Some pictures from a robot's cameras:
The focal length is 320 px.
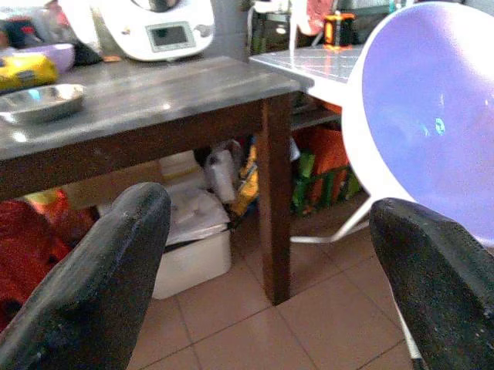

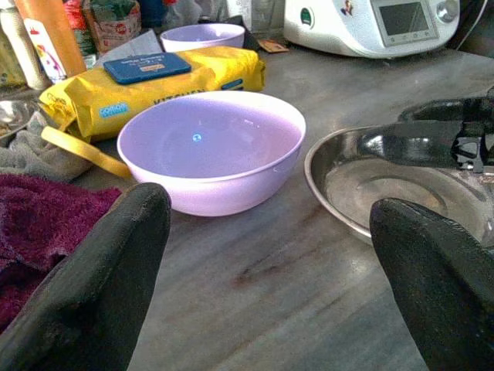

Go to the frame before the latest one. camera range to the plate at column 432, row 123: 9.1 in
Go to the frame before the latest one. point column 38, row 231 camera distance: 30.9 in
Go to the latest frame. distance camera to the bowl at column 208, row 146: 11.4 in
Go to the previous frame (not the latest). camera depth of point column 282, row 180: 29.5 in
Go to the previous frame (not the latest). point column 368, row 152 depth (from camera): 6.7 in
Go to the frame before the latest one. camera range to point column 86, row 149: 20.5 in
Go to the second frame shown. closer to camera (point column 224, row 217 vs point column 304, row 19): Point column 224, row 217
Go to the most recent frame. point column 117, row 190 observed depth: 9.6 in
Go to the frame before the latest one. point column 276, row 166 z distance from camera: 28.3 in
